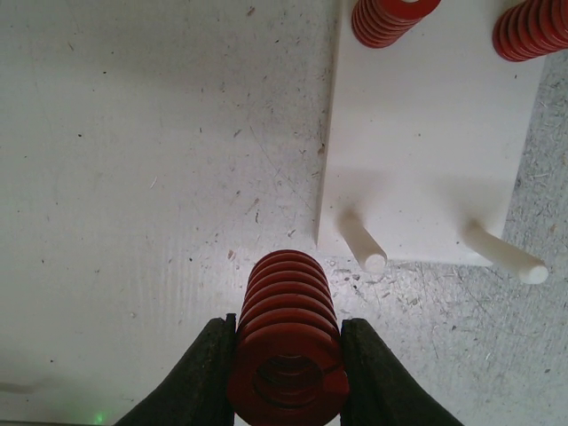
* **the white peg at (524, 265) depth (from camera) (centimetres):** 16.7
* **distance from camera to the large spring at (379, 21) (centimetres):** 15.8
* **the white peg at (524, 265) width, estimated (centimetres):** 1.3
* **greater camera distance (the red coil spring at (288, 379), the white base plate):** white base plate
